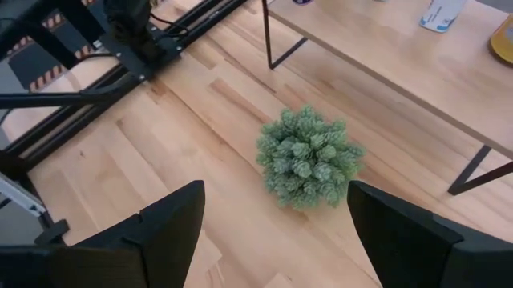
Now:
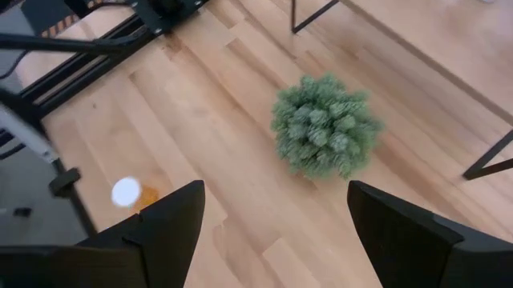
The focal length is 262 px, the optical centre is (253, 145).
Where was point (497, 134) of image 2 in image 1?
[473, 147]
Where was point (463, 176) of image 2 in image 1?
[448, 192]
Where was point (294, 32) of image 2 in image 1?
[271, 68]
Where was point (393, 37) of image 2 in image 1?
[362, 68]
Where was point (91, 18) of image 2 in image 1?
[78, 70]
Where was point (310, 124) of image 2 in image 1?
[293, 157]
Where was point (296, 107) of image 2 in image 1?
[278, 141]
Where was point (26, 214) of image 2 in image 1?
hidden
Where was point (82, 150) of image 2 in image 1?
[71, 201]
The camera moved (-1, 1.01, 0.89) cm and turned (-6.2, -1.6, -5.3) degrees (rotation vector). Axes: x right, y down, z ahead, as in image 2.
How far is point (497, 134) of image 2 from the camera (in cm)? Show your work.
Same point in image 1: (473, 147)
Lens distortion: small
Corrected for the turn = (473, 147) rotated by (6.2, 1.6, 5.3) degrees = (486, 140)
Shift in x = 486 - 497 = -11 px
Pixels from centre = 486 - 253 = 233 px
Depth = (focal length * move right - pixels from centre * move ahead) / shift = (262 * (-1) - 233 * 0.89) / (-11) = (-262 - 207.37) / (-11) = -469.37 / (-11) = 42.7 cm
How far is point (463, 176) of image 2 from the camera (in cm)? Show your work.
Same point in image 1: (448, 192)
Lens distortion: small
Corrected for the turn = (448, 192) rotated by (6.2, 1.6, 5.3) degrees = (452, 182)
Shift in x = 452 - 463 = -11 px
Pixels from centre = 452 - 253 = 199 px
Depth = (focal length * move right - pixels from centre * move ahead) / shift = (262 * (-1) - 199 * 0.89) / (-11) = (-262 - 177.11) / (-11) = -439.11 / (-11) = 39.9 cm
